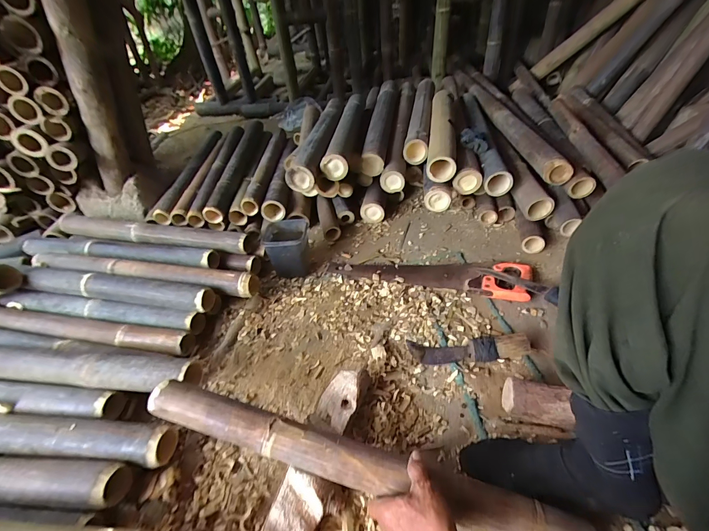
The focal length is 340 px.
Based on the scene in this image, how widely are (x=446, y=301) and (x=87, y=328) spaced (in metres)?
0.832

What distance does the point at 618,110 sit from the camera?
124.4 cm

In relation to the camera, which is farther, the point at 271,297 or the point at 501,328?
the point at 271,297

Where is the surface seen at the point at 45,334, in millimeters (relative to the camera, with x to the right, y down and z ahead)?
(-705, 158, 775)

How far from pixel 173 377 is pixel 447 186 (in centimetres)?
75.9

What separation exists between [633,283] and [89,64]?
1233 millimetres

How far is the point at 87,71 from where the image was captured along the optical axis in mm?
899

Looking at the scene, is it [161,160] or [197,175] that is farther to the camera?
[161,160]

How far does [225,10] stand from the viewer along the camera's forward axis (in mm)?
1616

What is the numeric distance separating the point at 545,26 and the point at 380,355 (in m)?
1.688

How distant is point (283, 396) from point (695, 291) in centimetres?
62.1

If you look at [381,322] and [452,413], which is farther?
[381,322]

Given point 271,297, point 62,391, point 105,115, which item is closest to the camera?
point 62,391

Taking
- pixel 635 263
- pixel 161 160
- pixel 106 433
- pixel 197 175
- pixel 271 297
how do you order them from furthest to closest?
1. pixel 161 160
2. pixel 197 175
3. pixel 271 297
4. pixel 106 433
5. pixel 635 263

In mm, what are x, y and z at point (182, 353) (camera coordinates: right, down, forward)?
(-373, 190, 734)

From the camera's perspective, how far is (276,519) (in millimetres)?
478

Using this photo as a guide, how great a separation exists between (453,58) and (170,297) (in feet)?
6.136

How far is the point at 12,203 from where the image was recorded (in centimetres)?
106.5

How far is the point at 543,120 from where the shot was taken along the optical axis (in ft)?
3.625

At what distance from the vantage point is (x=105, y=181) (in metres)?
1.092

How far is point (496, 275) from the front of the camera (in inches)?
31.79

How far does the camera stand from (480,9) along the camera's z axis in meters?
1.817

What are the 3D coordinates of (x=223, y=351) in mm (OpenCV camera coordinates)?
(-289, 190, 751)
